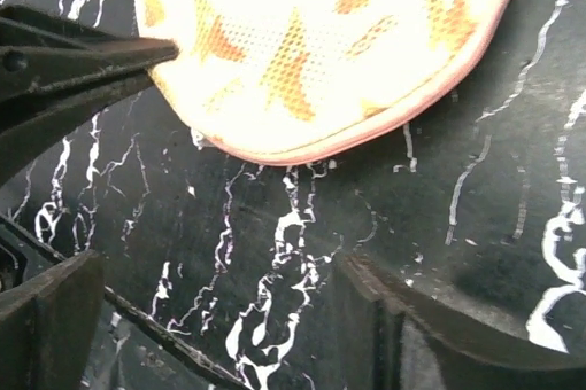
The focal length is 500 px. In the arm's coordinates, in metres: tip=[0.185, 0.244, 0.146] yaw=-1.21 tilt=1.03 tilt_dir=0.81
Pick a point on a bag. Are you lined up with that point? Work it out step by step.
Bag: at (330, 26)
Spot straight below the gripper: (372, 237)
Offset right in the picture ≈ 0.007 m (as if seen from straight overhead; perspective puts the point's pixel left of the landing spot)
Offset up in the picture ≈ 0.089 m
Picture right, in the arm's axes = (cos(yaw), sin(yaw)) = (cos(-1.21), sin(-1.21)) = (0.353, -0.936)
Picture up, in the arm's axes = (-sin(yaw), cos(yaw)) = (0.936, 0.353)
Move = offset right × picture right + offset up × picture up = 0.007 × (0.353, -0.936) + 0.089 × (0.936, 0.353) = (0.086, 0.025) m
New position = tip + move = (0.185, 0.244) + (0.086, 0.025) = (0.271, 0.269) m
Distance to move = √(0.086² + 0.025²) = 0.090 m
Lined up (within 0.02 m)? 0.090 ≥ 0.02, so no
